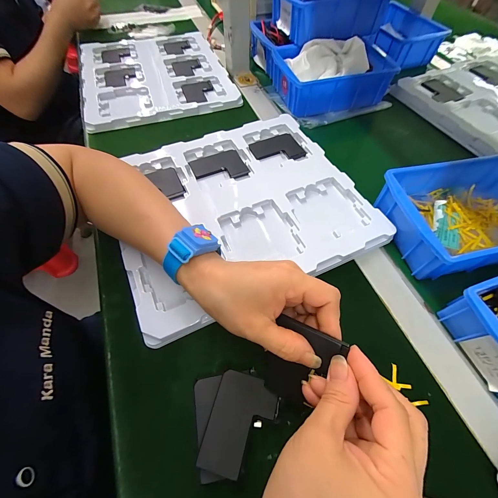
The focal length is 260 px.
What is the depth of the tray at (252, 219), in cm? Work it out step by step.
Opposite edges: (143, 338), (393, 224)
True size ~ 37.3 cm
Size in the image = sqrt((393 - 143)**2 + (338 - 224)**2) = 275 px
Distance = focal length * true size / size in the image = 260 * 37.3 / 275 = 35.3 cm
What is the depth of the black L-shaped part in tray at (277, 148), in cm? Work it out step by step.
Opposite edges: (248, 147), (302, 147)
True size ~ 8.7 cm
Size in the image = 302 - 248 = 54 px
Distance = focal length * true size / size in the image = 260 * 8.7 / 54 = 41.9 cm
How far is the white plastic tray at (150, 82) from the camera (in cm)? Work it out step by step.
Opposite edges: (81, 110), (236, 86)
True size ~ 32.4 cm
Size in the image = sqrt((236 - 81)**2 + (110 - 86)**2) = 157 px
Distance = focal length * true size / size in the image = 260 * 32.4 / 157 = 53.7 cm
